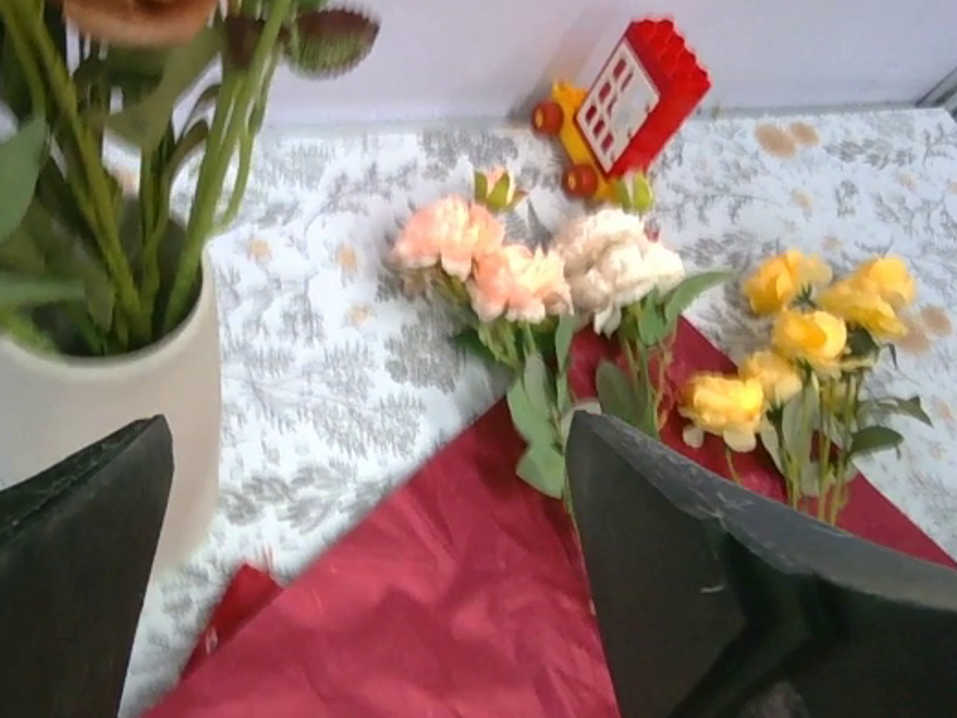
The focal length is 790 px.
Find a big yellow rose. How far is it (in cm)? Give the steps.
Pixel: (790, 273)
Edges: (748, 299), (820, 257)
Size in pixels = √((820 - 748)² + (299 - 257)²) = 83 px
True size ≈ 6.4 cm
Depth = focal length × true size / size in pixels = 790 × 6.4 / 83 = 60.9 cm
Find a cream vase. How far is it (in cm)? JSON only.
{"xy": [57, 398], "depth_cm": 22.9}
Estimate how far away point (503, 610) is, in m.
0.433
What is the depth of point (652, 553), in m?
0.104
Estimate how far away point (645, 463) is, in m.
0.111
